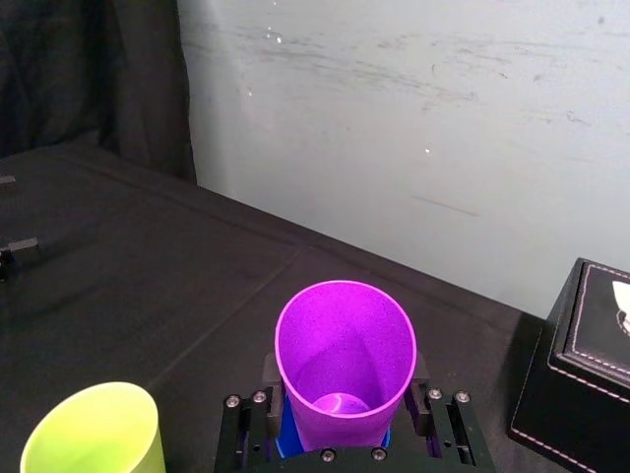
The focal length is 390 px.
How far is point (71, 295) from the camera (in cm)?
40.4
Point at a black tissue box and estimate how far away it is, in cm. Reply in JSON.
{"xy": [572, 414], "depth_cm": 24.8}
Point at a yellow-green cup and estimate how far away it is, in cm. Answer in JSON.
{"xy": [103, 431], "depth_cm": 23.4}
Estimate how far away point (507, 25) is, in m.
0.508
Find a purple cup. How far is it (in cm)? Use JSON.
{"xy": [345, 335], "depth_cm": 18.7}
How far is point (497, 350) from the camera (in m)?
0.359
